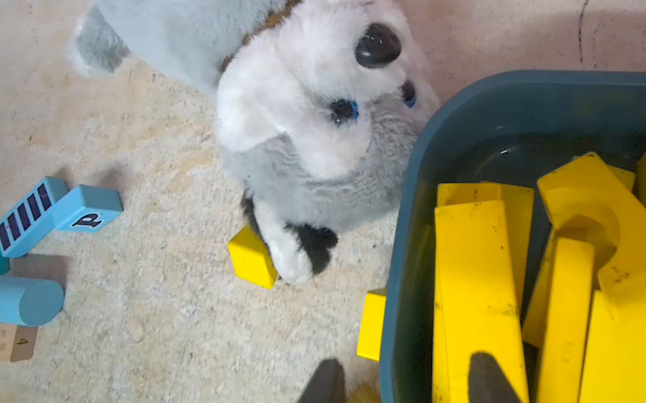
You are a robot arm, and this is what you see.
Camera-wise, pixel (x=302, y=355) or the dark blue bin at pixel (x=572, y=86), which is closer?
The dark blue bin at pixel (x=572, y=86)
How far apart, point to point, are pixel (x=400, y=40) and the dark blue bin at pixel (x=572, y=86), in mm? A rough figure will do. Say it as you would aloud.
Seventy-five millimetres
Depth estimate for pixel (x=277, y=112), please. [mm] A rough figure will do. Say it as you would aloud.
One hundred eighty millimetres
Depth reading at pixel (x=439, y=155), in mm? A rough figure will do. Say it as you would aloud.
One hundred eighty-seven millimetres
